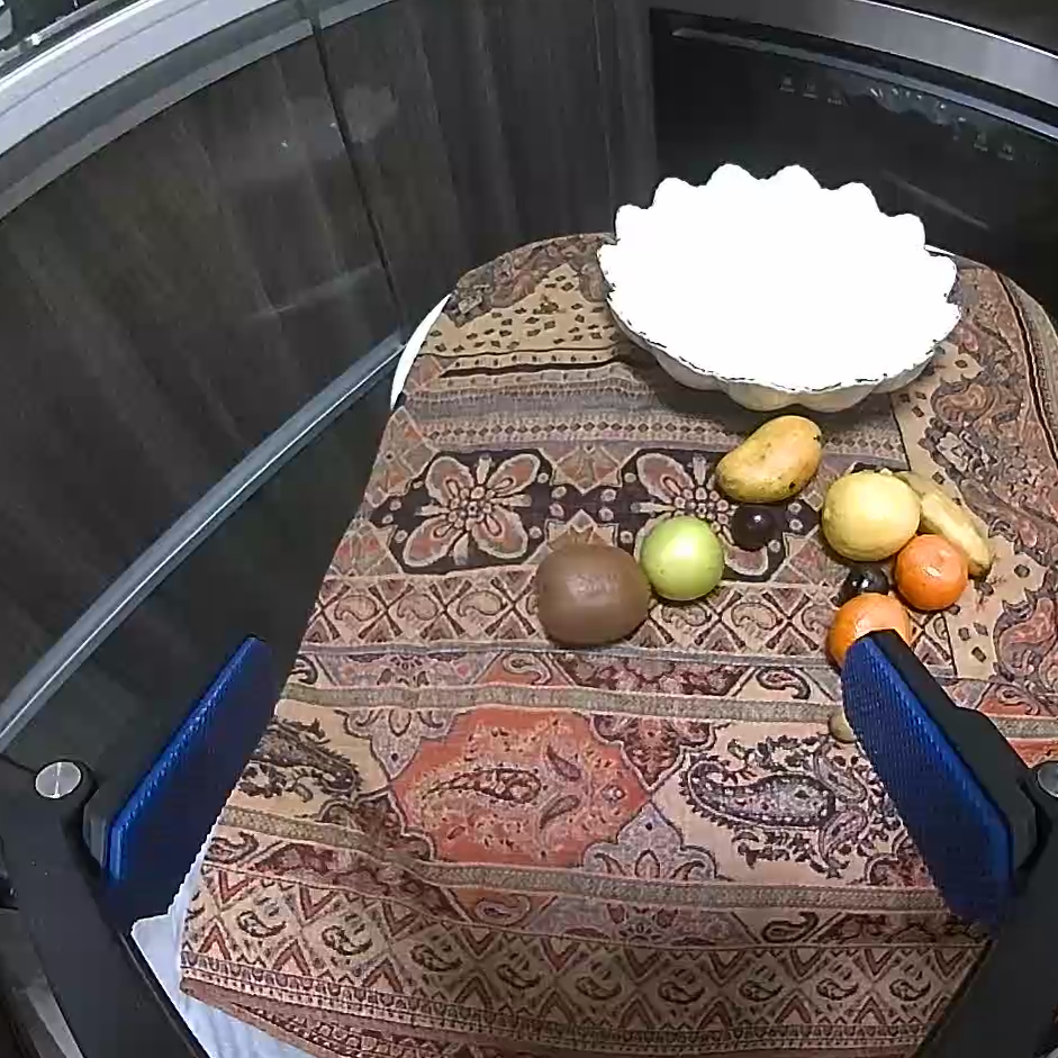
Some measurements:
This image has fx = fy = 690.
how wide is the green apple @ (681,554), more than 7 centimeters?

No

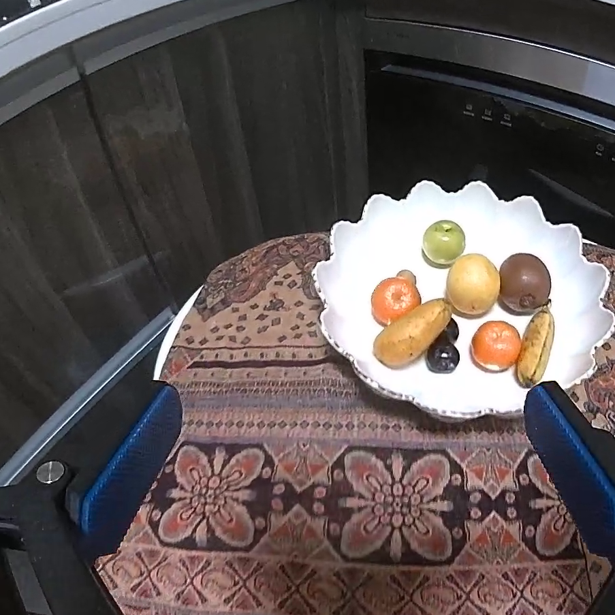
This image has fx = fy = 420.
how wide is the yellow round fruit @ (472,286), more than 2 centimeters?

Yes

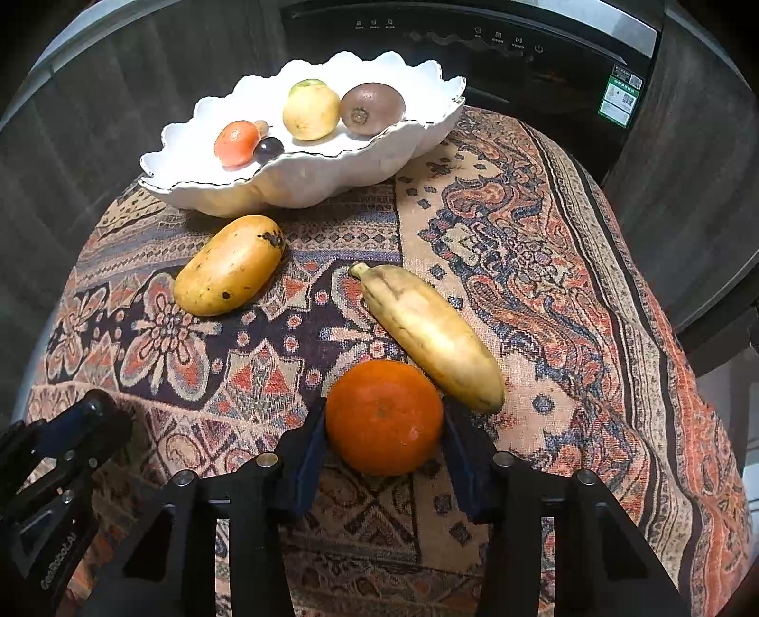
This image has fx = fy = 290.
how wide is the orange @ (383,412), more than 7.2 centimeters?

No

